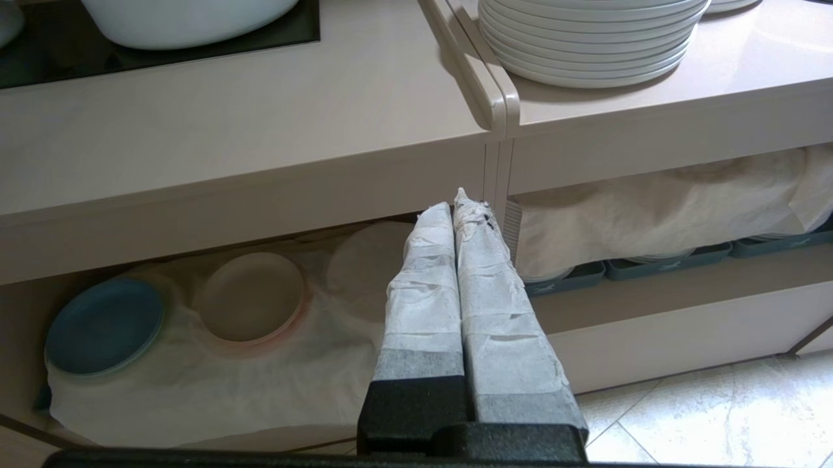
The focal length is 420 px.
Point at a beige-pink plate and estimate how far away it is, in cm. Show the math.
Location: (254, 296)
Endpoints: (208, 328), (296, 266)
Size in pixels = √((296 - 208)² + (328 - 266)²) = 108 px
Actual size ≈ 19.1 cm
Depth = focal length × actual size / size in pixels = 420 × 19.1 / 108 = 74.3 cm
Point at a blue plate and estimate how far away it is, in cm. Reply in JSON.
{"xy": [104, 325], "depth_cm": 78.0}
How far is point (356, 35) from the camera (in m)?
0.579
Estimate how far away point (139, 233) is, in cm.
42.7
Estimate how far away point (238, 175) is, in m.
0.396
